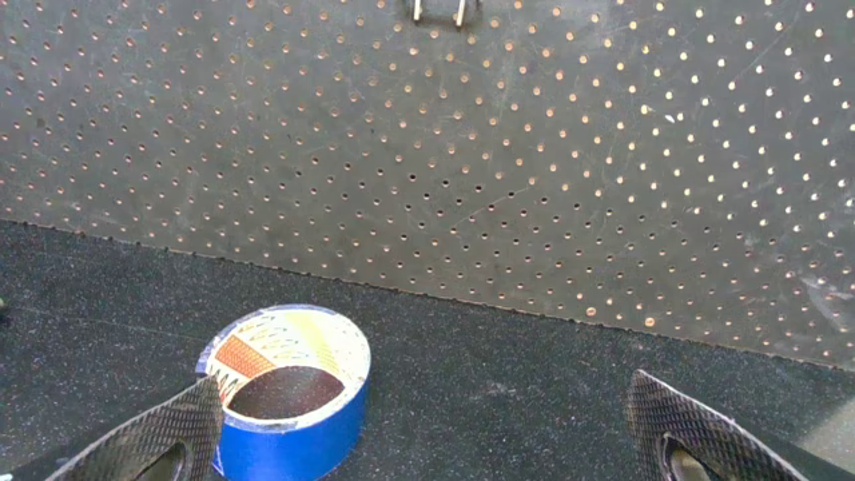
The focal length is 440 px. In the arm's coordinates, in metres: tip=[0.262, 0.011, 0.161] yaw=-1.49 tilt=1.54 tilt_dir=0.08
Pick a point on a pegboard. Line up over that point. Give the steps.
Pegboard: at (568, 159)
Spot straight below the gripper: below the picture
Offset right in the picture ≈ 0.102 m
Offset up in the picture ≈ 0.237 m
Picture right, in the arm's axes = (cos(yaw), sin(yaw)) = (cos(-1.49), sin(-1.49)) = (0.081, -0.997)
Picture up, in the arm's axes = (-sin(yaw), cos(yaw)) = (0.997, 0.081)
Move = offset right * picture right + offset up * picture up = 0.102 * (0.081, -0.997) + 0.237 * (0.997, 0.081) = (0.245, -0.082) m
Goal = tip + move = (0.262, 0.011) + (0.245, -0.082) = (0.507, -0.071) m
Distance to move = sqrt(0.245^2 + (-0.082)^2) = 0.258 m
Lined up before moving (within 0.02 m)? 0.258 >= 0.02, so no
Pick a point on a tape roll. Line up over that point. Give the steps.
Tape roll: at (286, 360)
Spot straight below the gripper: below the picture
Offset right in the picture ≈ -0.072 m
Offset up in the picture ≈ 0.136 m
Picture right, in the arm's axes = (cos(yaw), sin(yaw)) = (cos(-1.49), sin(-1.49)) = (0.081, -0.997)
Picture up, in the arm's axes = (-sin(yaw), cos(yaw)) = (0.997, 0.081)
Move = offset right * picture right + offset up * picture up = -0.072 * (0.081, -0.997) + 0.136 * (0.997, 0.081) = (0.130, 0.083) m
Goal = tip + move = (0.262, 0.011) + (0.130, 0.083) = (0.392, 0.094) m
Distance to move = sqrt(0.130^2 + 0.083^2) = 0.154 m
Lined up before moving (within 0.02 m)? 0.154 >= 0.02, so no
